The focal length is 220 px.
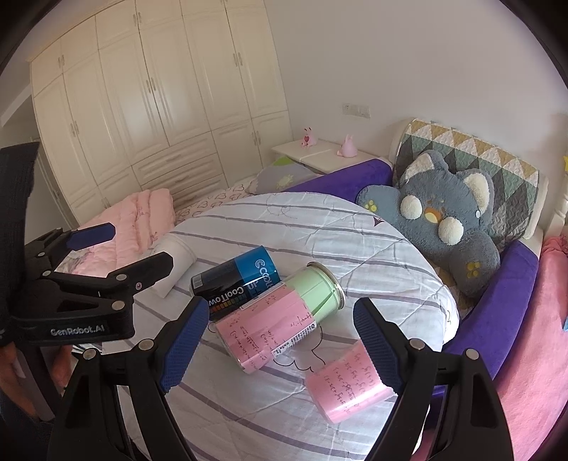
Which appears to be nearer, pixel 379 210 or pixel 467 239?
pixel 467 239

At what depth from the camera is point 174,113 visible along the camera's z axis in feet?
4.908

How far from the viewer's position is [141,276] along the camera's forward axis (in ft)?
0.391

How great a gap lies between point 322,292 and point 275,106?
2141 mm

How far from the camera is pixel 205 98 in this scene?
1540 mm

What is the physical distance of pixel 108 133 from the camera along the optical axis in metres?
1.273

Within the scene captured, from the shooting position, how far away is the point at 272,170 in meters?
1.397

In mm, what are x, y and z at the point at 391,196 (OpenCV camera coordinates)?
(435, -184, 770)

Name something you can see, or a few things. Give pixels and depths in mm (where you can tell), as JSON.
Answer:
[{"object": "white wardrobe", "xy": [142, 106], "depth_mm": 1321}, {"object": "grey plush cat", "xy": [447, 220], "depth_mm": 564}, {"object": "round striped table", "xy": [284, 220], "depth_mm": 432}, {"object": "white cup", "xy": [177, 257]}, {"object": "pink cup", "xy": [350, 383], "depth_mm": 143}]

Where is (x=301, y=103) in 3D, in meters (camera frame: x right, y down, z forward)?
(0.188, -1.250, 1.673)

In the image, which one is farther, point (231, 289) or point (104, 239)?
point (231, 289)

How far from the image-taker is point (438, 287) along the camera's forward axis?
0.829 feet

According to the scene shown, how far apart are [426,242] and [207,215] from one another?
69.6 cm

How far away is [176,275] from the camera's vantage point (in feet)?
1.089

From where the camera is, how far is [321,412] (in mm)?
142

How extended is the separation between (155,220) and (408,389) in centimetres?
128.3

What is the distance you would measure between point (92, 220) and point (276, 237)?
5.155ft

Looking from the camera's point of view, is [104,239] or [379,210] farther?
[379,210]
